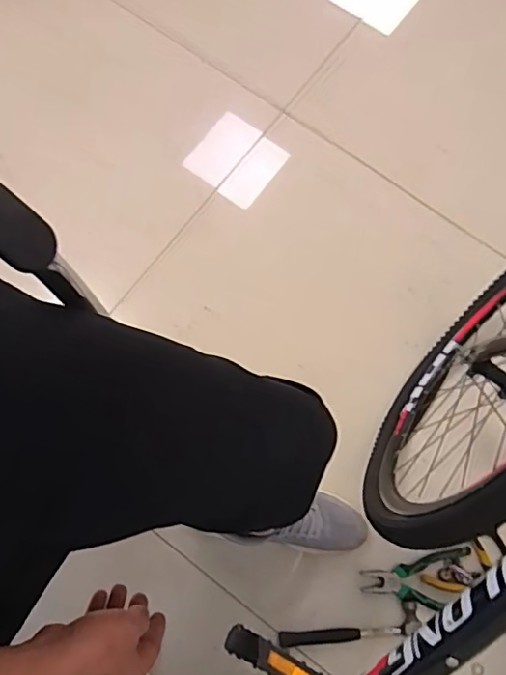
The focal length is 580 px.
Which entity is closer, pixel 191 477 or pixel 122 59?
pixel 191 477

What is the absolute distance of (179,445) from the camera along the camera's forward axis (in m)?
0.531

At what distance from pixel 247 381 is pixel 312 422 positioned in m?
0.069

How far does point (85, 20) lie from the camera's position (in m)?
1.283

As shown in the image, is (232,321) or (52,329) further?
(232,321)

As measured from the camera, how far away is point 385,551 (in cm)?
95.6

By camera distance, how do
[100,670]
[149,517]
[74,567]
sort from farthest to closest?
[74,567] → [149,517] → [100,670]

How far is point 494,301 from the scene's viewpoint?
1025mm

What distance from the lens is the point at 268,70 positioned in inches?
93.79

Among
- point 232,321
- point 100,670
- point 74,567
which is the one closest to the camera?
point 100,670

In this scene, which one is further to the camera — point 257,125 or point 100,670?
point 257,125

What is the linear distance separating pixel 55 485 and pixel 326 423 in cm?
25.6

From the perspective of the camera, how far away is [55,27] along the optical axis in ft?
4.194

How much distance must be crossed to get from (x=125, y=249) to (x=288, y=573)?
682mm

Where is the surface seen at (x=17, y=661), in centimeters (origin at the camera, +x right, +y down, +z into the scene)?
(-18.3, 25.3, 41.3)

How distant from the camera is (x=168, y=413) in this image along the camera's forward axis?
530 mm

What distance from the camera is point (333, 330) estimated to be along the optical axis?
1.146 metres

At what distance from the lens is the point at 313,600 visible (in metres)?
0.934

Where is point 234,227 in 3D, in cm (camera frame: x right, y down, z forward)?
(-4.3, -21.6, 119.7)

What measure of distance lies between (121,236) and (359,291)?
48.3 centimetres

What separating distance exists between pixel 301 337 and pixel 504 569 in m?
0.686

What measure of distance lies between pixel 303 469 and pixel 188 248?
735 millimetres

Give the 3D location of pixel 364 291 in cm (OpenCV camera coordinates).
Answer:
(21.3, -8.4, 116.6)
